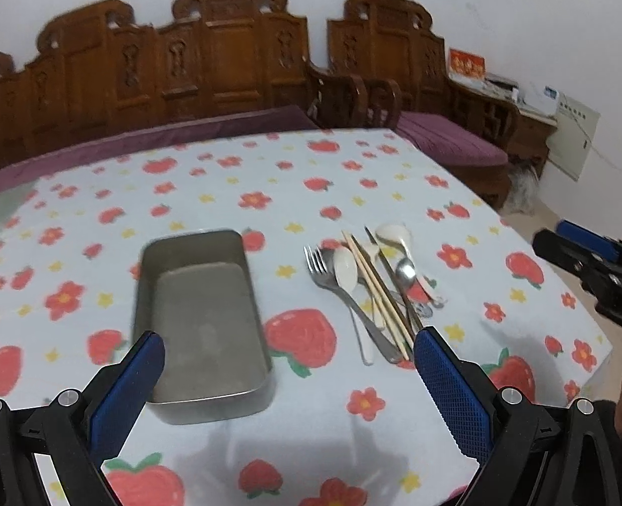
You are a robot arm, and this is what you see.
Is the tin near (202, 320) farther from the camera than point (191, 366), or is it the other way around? tin near (202, 320)
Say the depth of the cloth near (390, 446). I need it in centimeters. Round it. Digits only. 23
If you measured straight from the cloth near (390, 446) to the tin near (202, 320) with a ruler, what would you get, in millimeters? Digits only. 234
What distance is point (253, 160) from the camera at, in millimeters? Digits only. 637
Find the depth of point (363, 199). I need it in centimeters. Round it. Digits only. 54
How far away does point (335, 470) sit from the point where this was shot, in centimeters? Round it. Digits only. 22
